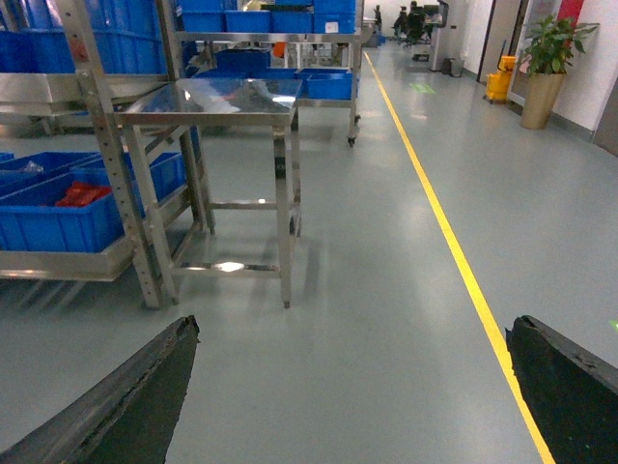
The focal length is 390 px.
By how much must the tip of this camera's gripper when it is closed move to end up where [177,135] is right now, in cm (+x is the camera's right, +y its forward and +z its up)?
(-55.9, 144.1, 44.3)

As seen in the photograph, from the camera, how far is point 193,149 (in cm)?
181.9

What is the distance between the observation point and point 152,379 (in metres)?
0.075

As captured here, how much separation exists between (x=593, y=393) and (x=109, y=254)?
1407mm

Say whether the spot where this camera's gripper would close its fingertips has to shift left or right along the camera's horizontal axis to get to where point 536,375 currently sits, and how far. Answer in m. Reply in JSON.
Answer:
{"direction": "right", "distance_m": 0.042}

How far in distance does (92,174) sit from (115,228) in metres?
0.418

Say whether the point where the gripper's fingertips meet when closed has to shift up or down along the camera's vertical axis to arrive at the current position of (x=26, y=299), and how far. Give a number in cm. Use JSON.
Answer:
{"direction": "down", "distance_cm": 22.2}

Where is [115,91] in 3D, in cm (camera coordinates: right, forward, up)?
(-62.1, 120.0, 46.6)

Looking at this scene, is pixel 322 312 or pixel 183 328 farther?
pixel 322 312

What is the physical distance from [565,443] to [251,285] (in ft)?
5.469

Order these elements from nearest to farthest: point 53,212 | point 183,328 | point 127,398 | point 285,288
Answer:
1. point 127,398
2. point 183,328
3. point 53,212
4. point 285,288

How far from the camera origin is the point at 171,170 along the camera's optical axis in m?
1.897

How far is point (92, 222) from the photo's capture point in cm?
125.5

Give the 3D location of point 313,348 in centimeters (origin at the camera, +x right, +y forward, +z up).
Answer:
(-0.7, 140.0, -38.8)

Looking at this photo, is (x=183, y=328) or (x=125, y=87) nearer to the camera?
(x=183, y=328)

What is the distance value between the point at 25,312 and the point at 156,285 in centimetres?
55.9

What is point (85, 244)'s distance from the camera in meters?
1.272

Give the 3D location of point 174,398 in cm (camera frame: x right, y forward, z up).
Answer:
(-3.2, 8.7, -3.5)

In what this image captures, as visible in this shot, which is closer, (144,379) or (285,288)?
(144,379)

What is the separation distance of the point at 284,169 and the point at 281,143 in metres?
0.085

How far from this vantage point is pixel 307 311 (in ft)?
5.135

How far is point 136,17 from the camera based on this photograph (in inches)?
58.10

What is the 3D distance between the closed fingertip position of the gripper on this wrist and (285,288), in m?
1.424

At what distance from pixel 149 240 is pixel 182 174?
673 mm

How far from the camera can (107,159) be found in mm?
1202

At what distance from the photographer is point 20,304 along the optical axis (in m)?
1.602

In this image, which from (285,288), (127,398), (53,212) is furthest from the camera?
(285,288)
